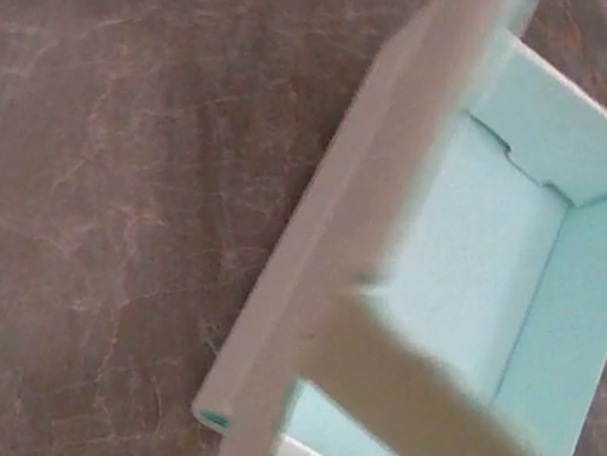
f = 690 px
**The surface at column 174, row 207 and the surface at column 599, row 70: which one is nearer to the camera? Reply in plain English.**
The surface at column 174, row 207 sits closer.

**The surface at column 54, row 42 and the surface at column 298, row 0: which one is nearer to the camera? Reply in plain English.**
The surface at column 54, row 42 sits closer.

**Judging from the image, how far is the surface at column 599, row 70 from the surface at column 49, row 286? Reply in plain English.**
Approximately 24.6cm.

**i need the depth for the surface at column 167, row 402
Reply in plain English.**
Maybe 21.7cm.

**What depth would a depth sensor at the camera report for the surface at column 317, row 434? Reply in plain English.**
22.9cm, roughly.

